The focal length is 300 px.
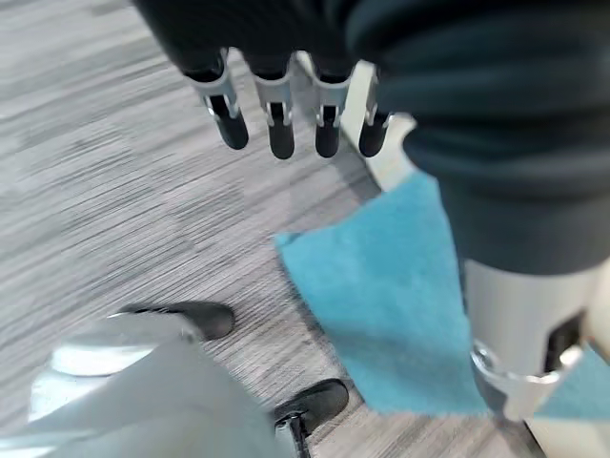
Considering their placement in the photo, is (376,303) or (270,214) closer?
(376,303)

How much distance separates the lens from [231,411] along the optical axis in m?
0.21

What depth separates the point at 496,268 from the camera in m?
0.07

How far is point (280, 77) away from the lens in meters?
0.13

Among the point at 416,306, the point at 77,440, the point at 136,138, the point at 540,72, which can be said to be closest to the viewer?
the point at 540,72

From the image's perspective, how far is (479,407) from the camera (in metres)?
0.39

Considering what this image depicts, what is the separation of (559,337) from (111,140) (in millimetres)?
697

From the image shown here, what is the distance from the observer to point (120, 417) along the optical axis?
0.575ft

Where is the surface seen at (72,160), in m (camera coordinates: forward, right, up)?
(0.543, -0.434, 0.155)

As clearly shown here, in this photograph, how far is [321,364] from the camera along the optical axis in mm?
547

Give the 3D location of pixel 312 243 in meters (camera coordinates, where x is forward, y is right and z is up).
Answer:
(0.487, 0.001, 0.004)

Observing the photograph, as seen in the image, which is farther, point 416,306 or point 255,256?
point 255,256

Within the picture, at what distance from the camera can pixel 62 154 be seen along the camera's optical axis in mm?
543

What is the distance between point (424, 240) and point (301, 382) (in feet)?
1.16

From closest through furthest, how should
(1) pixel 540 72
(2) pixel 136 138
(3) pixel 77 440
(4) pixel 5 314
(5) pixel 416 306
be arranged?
(1) pixel 540 72, (3) pixel 77 440, (5) pixel 416 306, (4) pixel 5 314, (2) pixel 136 138

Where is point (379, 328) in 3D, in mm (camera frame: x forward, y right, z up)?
(415, 95, -115)

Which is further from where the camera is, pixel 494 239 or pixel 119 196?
pixel 119 196

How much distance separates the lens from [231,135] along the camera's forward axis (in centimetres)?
16.3

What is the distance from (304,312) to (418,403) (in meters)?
0.24

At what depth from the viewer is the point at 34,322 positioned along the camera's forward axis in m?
0.47

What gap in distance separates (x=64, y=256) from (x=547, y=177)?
64.3 cm

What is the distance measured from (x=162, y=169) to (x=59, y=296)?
274 millimetres

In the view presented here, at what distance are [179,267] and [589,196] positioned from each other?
1.845 feet
